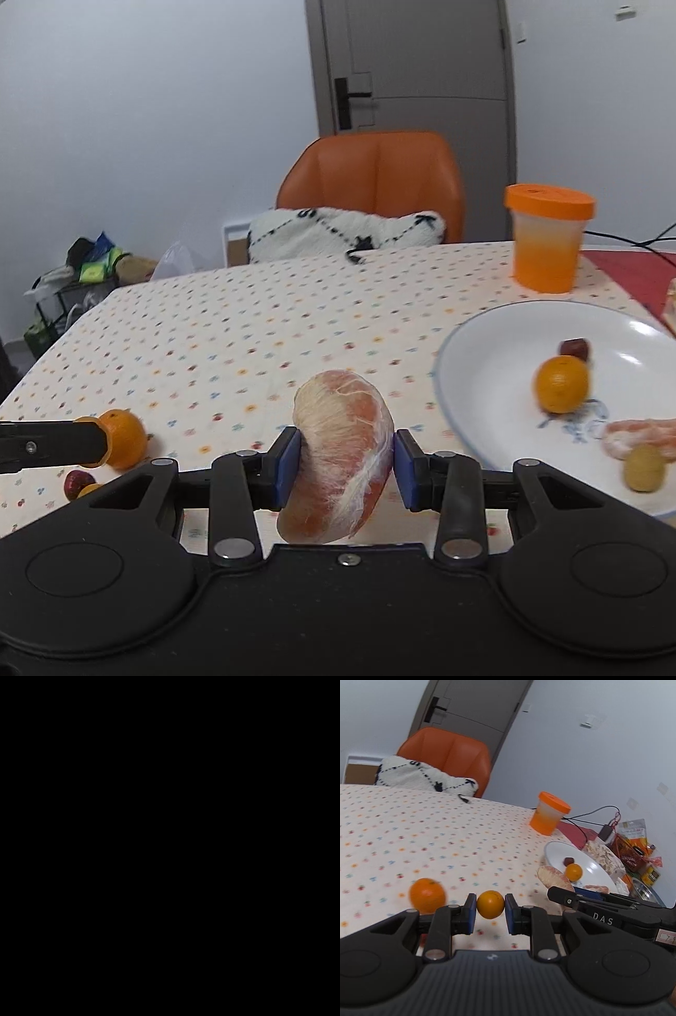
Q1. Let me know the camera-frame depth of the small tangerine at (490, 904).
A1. From where the picture was taken, the small tangerine at (490, 904) is about 13.6 centimetres away.

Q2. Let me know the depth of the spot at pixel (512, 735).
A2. From where the picture was taken, the spot at pixel (512, 735) is about 158.5 centimetres away.

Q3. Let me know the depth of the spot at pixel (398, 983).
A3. From where the picture was taken, the spot at pixel (398, 983) is about 3.9 centimetres away.

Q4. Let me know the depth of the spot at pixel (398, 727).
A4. From where the picture was taken, the spot at pixel (398, 727) is about 112.3 centimetres away.

